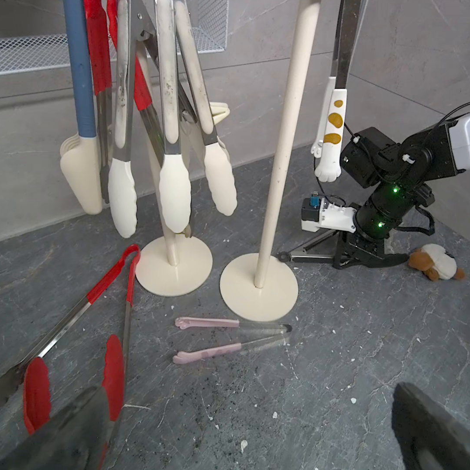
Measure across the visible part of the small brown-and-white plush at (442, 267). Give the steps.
Real size ~ 10.0 cm
Edges: (416, 250), (461, 279)
Size in the image = sqrt((461 - 416)**2 + (279 - 250)**2) = 54 px
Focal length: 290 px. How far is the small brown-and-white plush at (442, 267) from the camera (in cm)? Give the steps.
Depth = focal length * real size / size in the image = 290 * 10.0 / 54 = 53.7 cm
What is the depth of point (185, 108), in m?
0.358
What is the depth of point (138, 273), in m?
0.521
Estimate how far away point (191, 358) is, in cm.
42.5
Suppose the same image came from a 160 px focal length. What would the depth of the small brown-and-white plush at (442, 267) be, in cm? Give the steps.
Depth = focal length * real size / size in the image = 160 * 10.0 / 54 = 29.6 cm
